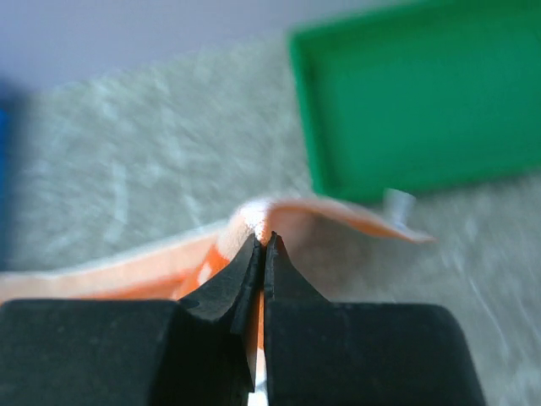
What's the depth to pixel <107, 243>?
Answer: 49.7 cm.
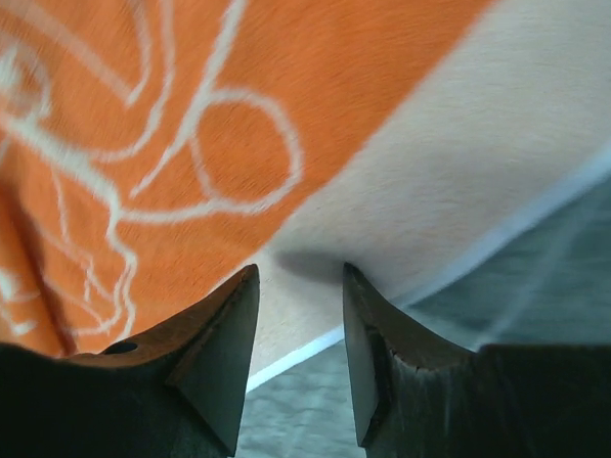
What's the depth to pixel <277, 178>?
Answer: 14.2 cm.
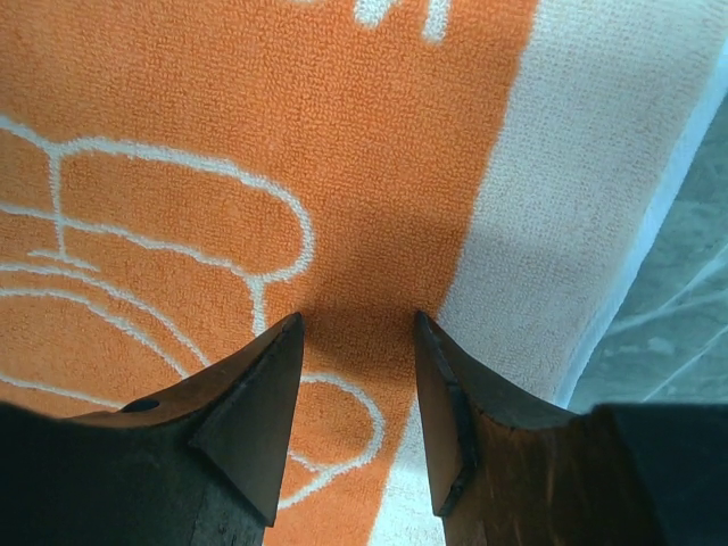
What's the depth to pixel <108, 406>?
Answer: 18.1 cm.
